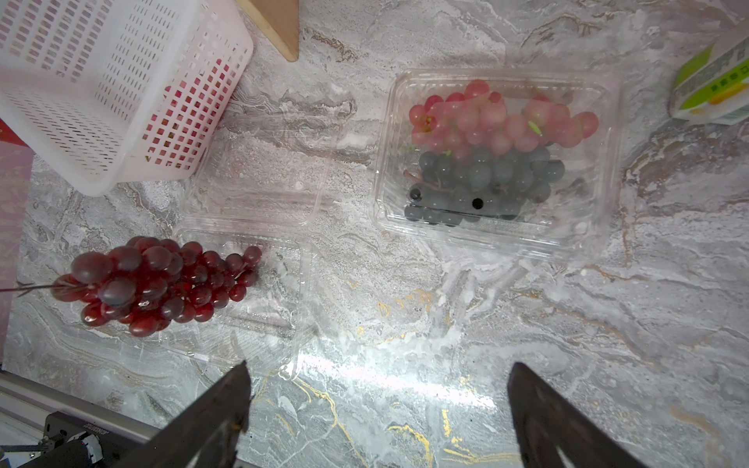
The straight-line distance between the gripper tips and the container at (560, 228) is 9.0 inches.
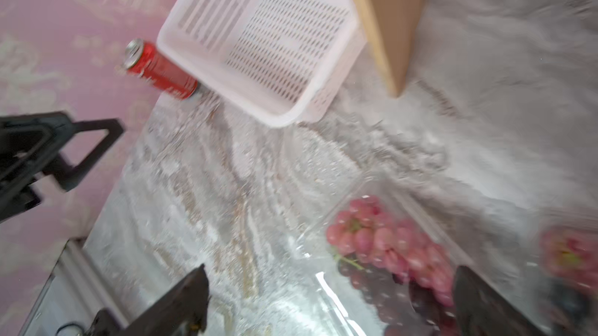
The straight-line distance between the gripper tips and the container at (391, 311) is 6.6 inches.
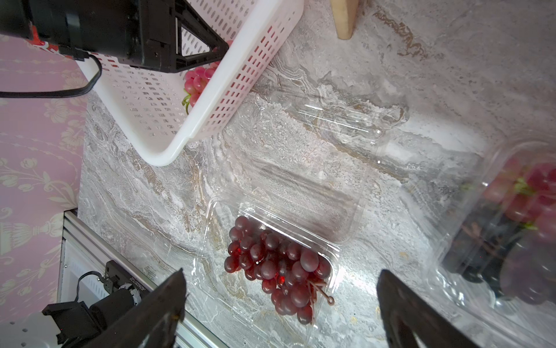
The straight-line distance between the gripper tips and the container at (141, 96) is 11.1 inches.
